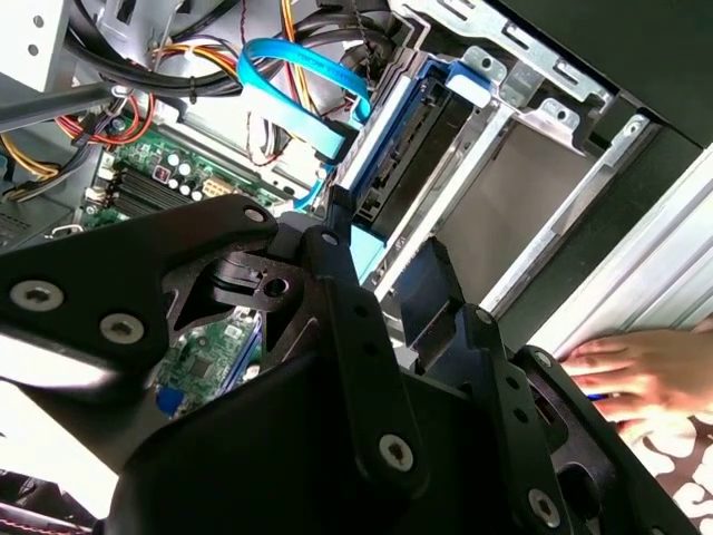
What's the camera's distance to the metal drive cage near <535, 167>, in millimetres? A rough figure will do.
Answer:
238
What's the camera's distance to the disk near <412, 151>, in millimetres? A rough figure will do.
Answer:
180
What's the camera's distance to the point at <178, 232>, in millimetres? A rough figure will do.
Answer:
89
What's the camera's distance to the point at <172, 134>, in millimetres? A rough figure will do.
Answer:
317
